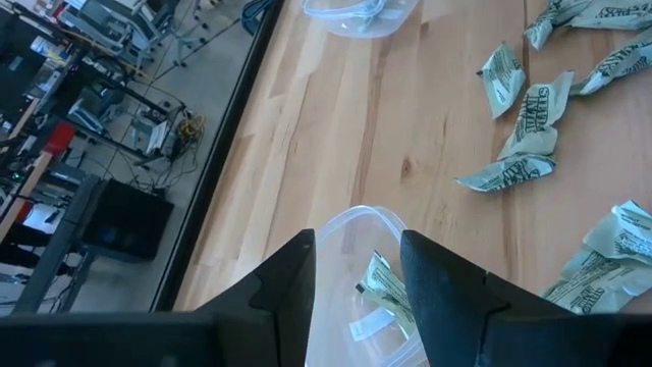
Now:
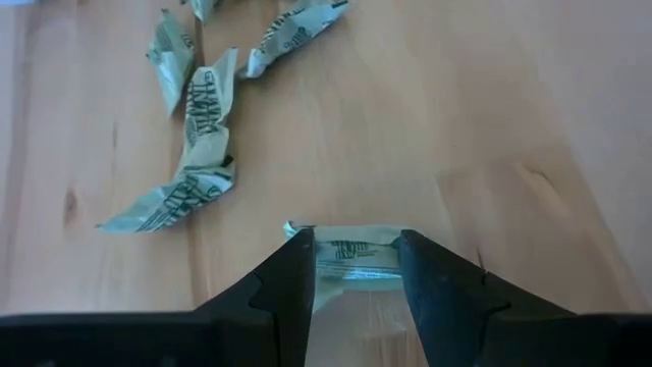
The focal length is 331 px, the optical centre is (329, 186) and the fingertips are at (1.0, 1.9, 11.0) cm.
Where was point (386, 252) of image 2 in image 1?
out of view
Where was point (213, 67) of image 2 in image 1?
[550, 84]
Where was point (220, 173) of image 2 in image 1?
[549, 160]
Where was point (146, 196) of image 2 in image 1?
[490, 166]
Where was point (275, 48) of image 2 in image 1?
[615, 73]
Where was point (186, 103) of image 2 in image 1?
[520, 109]
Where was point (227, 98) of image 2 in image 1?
[559, 107]
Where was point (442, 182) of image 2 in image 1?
out of view
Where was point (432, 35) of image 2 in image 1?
out of view
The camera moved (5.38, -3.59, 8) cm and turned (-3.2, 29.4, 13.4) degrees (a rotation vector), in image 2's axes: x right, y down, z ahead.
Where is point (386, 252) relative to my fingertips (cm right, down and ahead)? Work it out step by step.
In image 1: out of view, so can't triangulate
Estimated depth ≈ 11.2 cm
Right of the camera = (x − centre x) × depth ÷ focal length = (386 − 329) × 11.2 ÷ 331 = 1.9 cm
Down from the camera = (y − centre y) × depth ÷ focal length = (252 − 186) × 11.2 ÷ 331 = 2.2 cm
From the fingertips = (right, down, depth) − fingertips = (1.9, 2.2, 11.2) − (1.0, 1.9, 11.0) = (0.9, 0.3, 0.2) cm
Would closing now pinch that exact spot? yes
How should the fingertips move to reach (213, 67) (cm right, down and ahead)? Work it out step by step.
In image 1: (550, 84)
Lens distortion: small
With the camera's turn undone = (550, 84) rotated by (3.2, -29.4, -13.4) degrees = (331, 57)
Parallax in x = 331 − 213 = 118 px
Pixels from centre = 331 − 329 = 2 px
Depth = (focal length × move right − pixels from centre × move ahead) ÷ parallax = (331 × 5.38 − 2 × 8) ÷ 118 = (1780.78 − 16) ÷ 118 = 1764.78 ÷ 118 = 15.0 cm
Right of the camera = (x − centre x) × depth ÷ focal length = (213 − 329) × 15.0 ÷ 331 = -5.3 cm
Down from the camera = (y − centre y) × depth ÷ focal length = (67 − 186) × 15.0 ÷ 331 = -5.4 cm
From the fingertips = (right, down, depth) − fingertips = (-5.3, -5.4, 15.0) − (1.0, 1.9, 11.0) = (-6.3, -7.3, 4.0) cm
Would closing now pinch that exact spot? no
